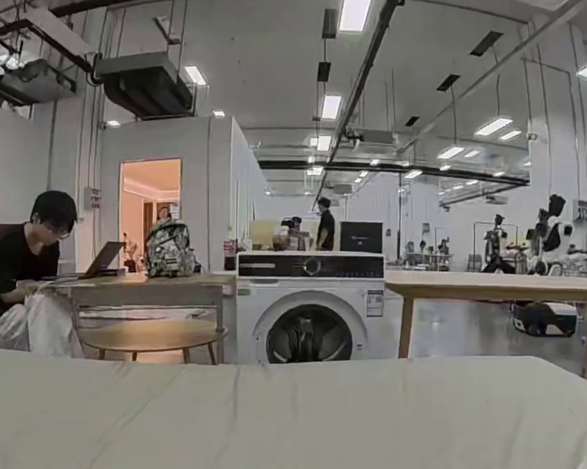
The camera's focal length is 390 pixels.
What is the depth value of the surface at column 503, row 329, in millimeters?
About 4331 mm.

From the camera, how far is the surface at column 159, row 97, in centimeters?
About 566 cm.

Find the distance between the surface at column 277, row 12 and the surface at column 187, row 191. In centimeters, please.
About 365 cm.

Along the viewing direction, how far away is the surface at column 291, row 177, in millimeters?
About 8695 mm.

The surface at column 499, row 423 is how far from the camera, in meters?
About 0.58 m.

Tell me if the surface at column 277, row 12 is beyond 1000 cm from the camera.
No.

